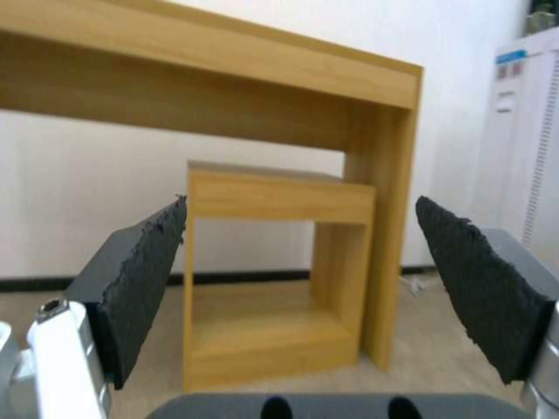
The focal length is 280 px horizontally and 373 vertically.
**what depth is the point at column 211, row 231 at**
roughly 131.4cm

**How far away does the point at column 309, row 112 sit from the point where this was shot?**
roughly 105.3cm

**Is the point at column 418, row 309 more than 69cm from where the picture was taken? (Y/N)**
Y

**i need the depth for the point at column 409, row 37**
roughly 143.9cm

**The point at column 441, row 323 and the point at column 398, row 166: which one is nearer to the camera?**
the point at column 398, row 166

**What's the as-the-crow-flies distance from the point at column 309, row 112 to the point at column 441, row 323?**
roughly 81.7cm

**I'd like the distance from the camera to the point at column 493, row 325.**
roughly 8.3cm

